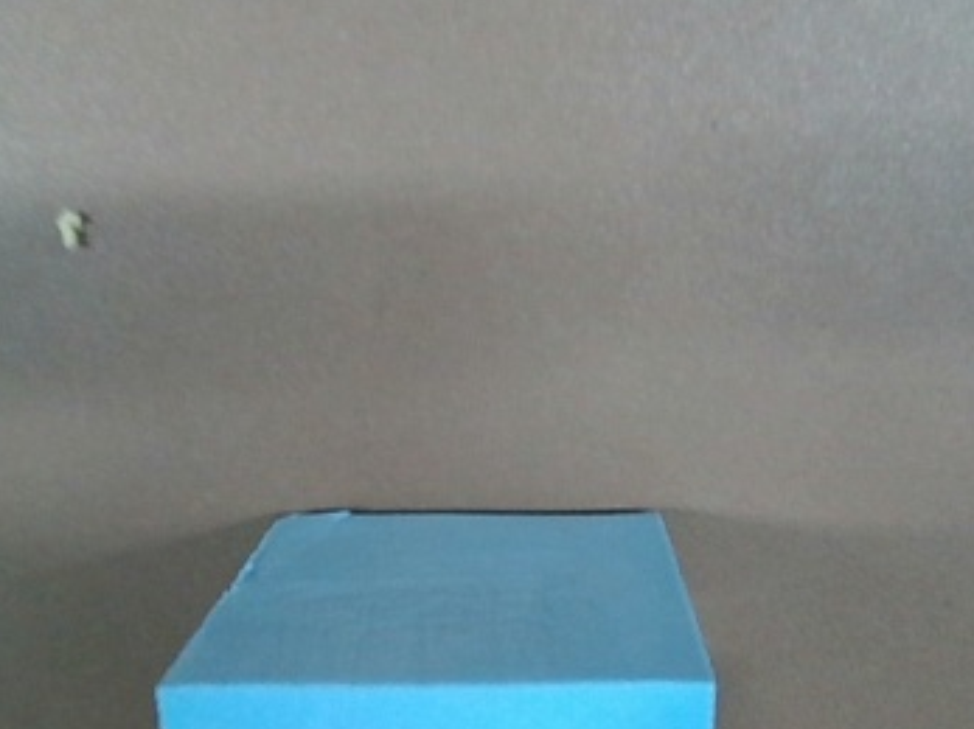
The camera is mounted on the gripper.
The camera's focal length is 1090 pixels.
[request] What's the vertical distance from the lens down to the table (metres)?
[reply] 0.171 m
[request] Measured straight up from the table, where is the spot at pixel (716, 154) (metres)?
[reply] 0.000 m
